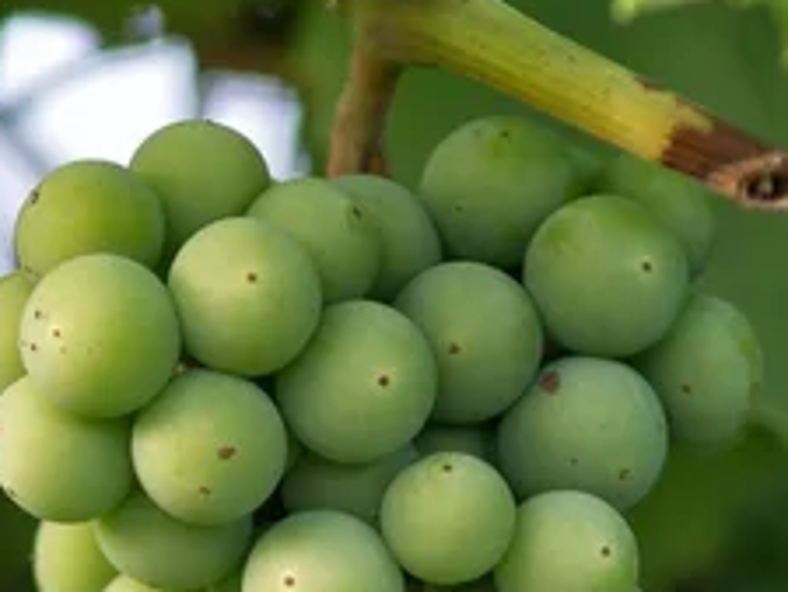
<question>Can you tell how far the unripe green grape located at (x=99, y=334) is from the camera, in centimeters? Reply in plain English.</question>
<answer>The range from the camera to the unripe green grape located at (x=99, y=334) is 38.2 cm.</answer>
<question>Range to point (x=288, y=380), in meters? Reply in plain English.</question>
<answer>Looking through the camera, point (x=288, y=380) is about 0.392 m away.</answer>
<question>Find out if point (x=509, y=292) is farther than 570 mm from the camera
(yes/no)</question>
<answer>no</answer>
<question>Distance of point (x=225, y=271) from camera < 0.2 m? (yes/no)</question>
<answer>no</answer>
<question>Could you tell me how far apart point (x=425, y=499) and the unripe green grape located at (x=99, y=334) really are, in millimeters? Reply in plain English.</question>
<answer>The real-world distance between point (x=425, y=499) and the unripe green grape located at (x=99, y=334) is approximately 33 mm.</answer>
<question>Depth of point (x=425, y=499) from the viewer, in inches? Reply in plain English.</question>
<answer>The distance between the lens and point (x=425, y=499) is 15.4 in.</answer>
